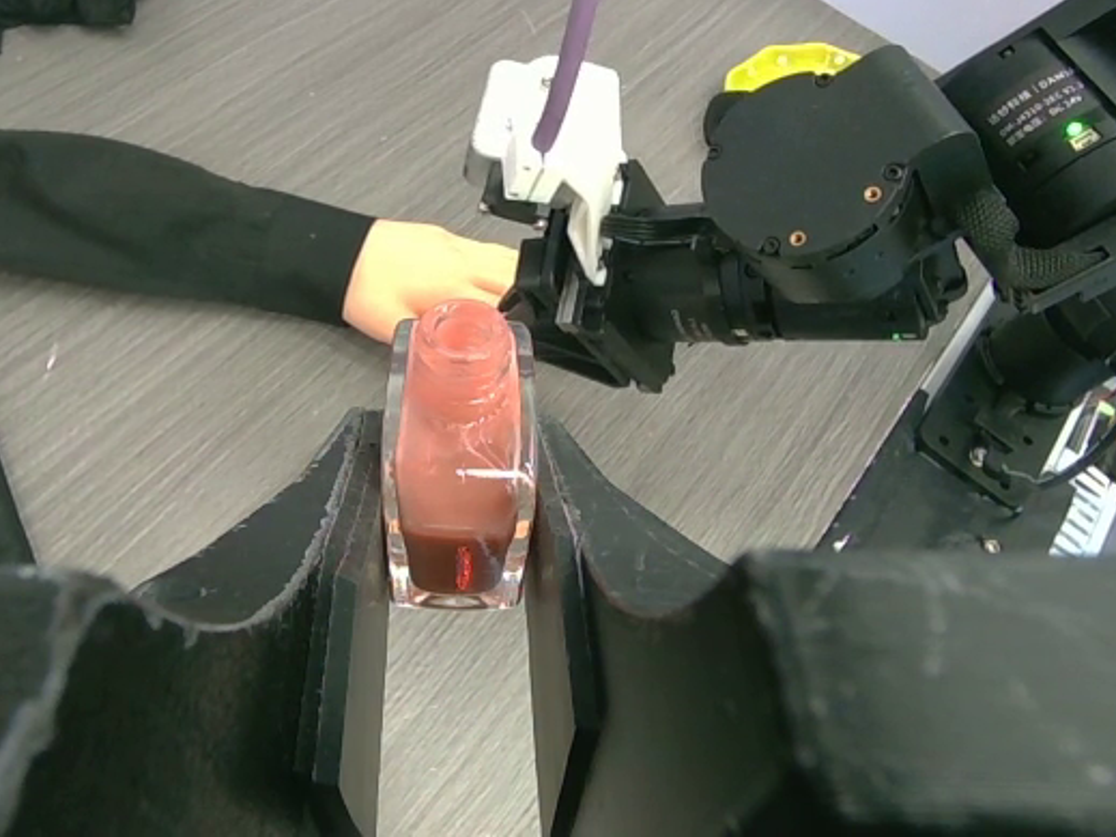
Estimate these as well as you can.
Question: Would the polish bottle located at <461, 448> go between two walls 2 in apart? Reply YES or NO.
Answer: YES

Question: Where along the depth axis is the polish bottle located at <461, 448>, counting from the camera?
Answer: Looks like 10.7 cm.

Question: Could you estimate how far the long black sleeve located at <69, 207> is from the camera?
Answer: Roughly 45.6 cm.

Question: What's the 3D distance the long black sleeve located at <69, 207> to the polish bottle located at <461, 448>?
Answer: I'd say 41.9 cm.

